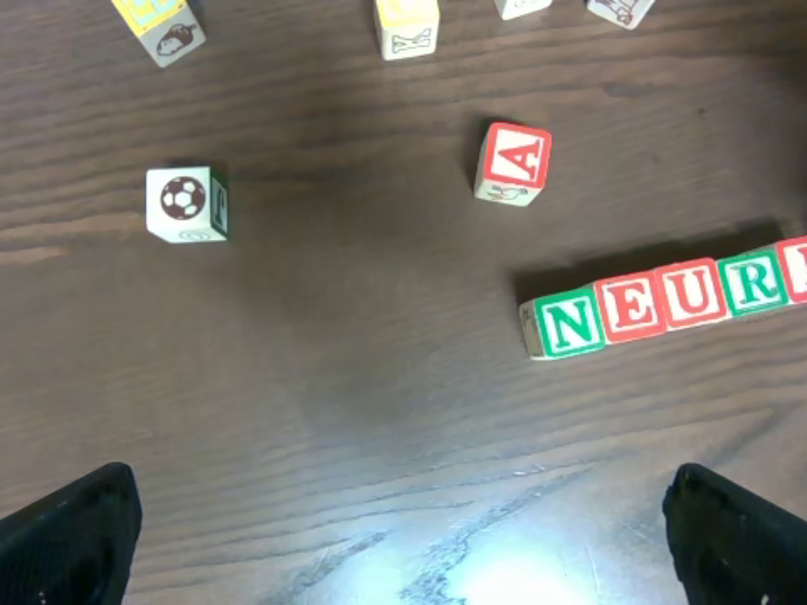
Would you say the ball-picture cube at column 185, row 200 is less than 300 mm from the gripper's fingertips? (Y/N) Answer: Y
